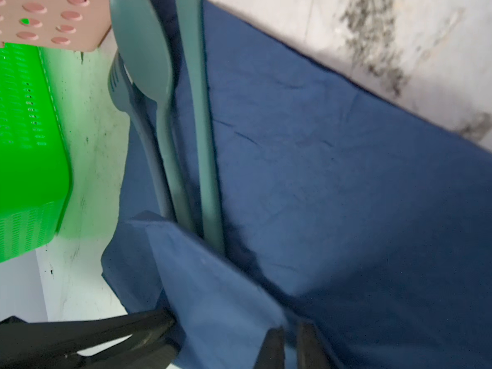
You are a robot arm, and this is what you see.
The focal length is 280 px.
Input: Sweeping sideways from the photo's centre, which direction gets you to the teal spoon @ x=139, y=35 before you hit the edge, left or right?
Output: Left.
Input: If the teal spoon @ x=139, y=35 were moved farther out on its current side of the gripper, which way would it go in the image, left or right?
Output: Left.
